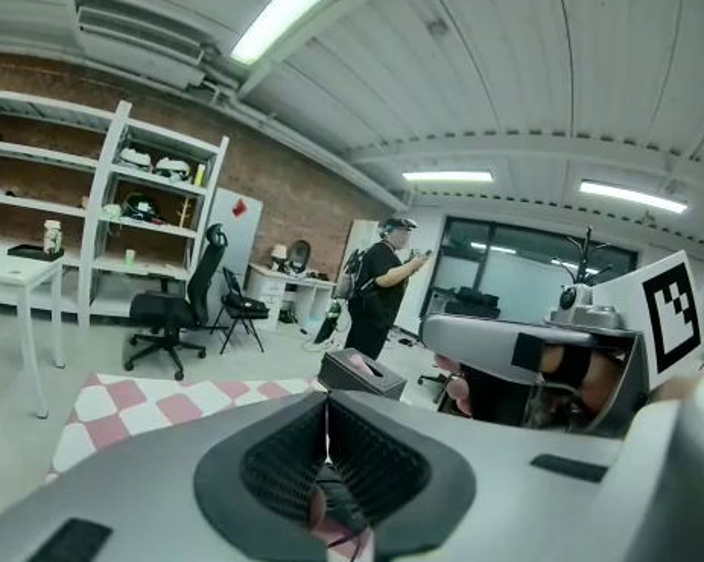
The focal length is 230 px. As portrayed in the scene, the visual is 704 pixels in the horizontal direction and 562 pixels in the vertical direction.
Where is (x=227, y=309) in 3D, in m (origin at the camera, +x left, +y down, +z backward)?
(1.254, 0.292, -2.115)

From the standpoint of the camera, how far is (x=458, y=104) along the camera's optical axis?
74.50 inches

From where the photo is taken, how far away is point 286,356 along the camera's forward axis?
2.42 meters

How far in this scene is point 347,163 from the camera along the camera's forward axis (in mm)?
3393

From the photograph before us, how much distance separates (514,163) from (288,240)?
3414 millimetres

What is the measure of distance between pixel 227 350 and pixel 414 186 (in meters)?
4.26

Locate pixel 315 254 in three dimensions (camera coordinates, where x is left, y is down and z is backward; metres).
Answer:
(0.617, -0.454, -3.843)

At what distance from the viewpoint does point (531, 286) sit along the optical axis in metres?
3.67

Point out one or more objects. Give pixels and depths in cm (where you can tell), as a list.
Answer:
- thin black cord [350,541]
- office chair [171,310]: 129.9 cm

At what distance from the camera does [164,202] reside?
2.06 metres

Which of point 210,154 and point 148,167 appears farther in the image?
point 210,154

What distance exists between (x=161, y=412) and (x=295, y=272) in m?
3.05

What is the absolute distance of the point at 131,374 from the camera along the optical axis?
1.16 metres

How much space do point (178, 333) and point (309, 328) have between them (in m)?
1.97

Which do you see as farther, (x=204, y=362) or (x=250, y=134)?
(x=250, y=134)

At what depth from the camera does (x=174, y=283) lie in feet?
7.49

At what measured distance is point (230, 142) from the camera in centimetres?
244.0

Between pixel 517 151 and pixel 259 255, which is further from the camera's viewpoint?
pixel 259 255
